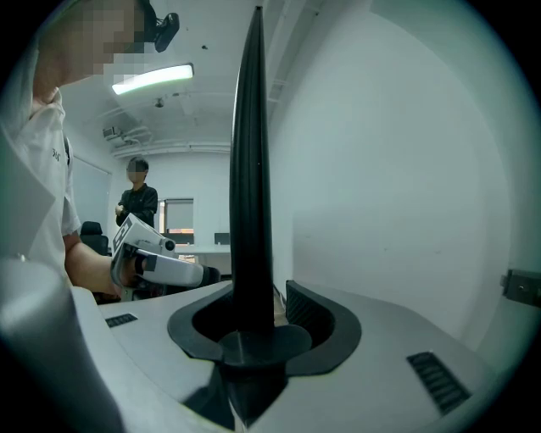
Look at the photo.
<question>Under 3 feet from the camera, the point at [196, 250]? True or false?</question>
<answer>False.</answer>
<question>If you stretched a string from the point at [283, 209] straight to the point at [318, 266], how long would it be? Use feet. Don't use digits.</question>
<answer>Three feet.</answer>
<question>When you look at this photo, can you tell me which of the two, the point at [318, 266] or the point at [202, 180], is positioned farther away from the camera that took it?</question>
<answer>The point at [202, 180].</answer>
